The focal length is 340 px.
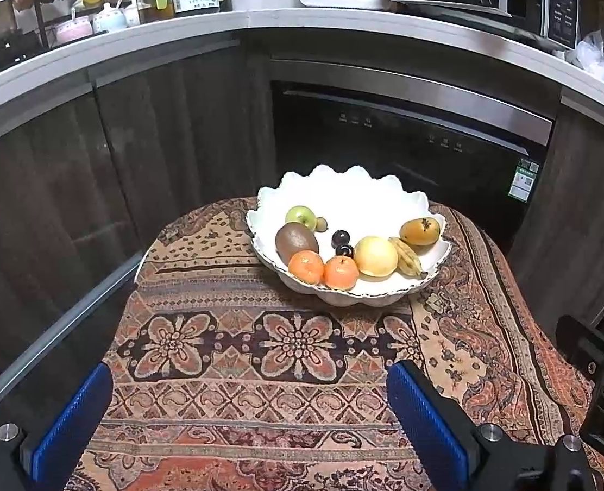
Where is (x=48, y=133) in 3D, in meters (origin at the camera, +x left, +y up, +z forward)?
(0.326, 0.158, 0.330)

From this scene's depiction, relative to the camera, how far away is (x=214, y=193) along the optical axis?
708 millimetres

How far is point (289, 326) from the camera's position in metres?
0.393

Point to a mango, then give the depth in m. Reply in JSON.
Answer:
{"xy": [420, 230], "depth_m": 0.432}

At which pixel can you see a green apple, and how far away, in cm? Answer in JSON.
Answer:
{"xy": [300, 216], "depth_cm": 48.6}

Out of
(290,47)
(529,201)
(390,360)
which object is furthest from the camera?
(290,47)

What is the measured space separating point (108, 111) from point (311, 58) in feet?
1.336

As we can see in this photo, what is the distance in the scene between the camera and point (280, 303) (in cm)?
42.2

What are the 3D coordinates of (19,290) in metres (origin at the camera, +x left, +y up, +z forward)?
(0.398, -0.059, 0.347)

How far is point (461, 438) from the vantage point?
0.216 ft

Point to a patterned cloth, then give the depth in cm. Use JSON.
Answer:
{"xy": [253, 386], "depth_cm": 32.9}

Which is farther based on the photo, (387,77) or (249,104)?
(249,104)

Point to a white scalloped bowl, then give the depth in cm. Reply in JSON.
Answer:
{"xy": [362, 193], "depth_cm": 55.2}

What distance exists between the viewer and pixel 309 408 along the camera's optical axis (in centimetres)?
30.9

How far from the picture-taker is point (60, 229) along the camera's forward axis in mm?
394

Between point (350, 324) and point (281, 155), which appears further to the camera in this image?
point (281, 155)

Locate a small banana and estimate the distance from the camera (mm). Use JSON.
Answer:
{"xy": [407, 256], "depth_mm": 432}

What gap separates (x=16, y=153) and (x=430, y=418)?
0.476 m

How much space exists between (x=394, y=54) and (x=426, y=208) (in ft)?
0.965

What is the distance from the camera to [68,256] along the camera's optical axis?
41.9 centimetres

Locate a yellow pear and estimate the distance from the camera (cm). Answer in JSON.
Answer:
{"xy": [375, 256], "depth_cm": 42.2}

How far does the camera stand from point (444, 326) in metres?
0.396

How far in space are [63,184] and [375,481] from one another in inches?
20.77
